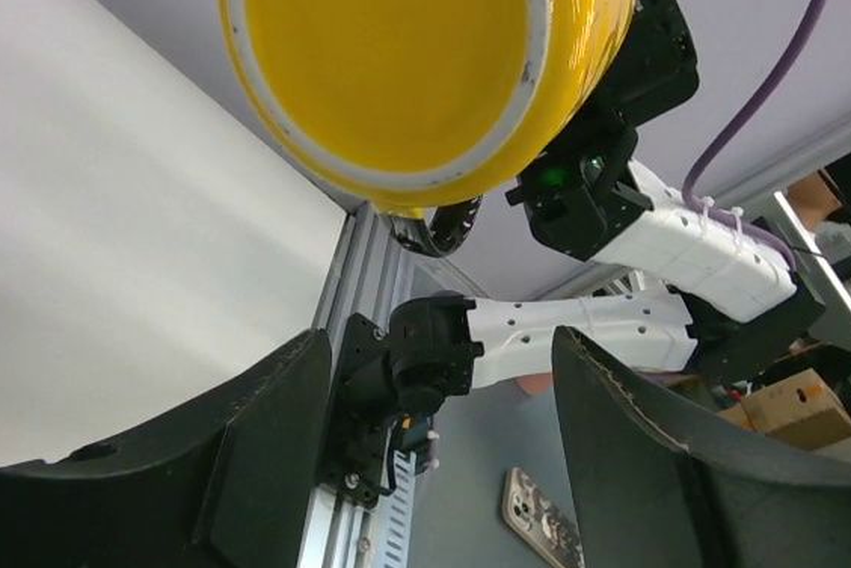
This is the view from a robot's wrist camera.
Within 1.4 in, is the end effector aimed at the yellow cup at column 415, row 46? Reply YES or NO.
NO
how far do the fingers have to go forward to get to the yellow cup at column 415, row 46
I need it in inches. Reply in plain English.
1.1 in forward.
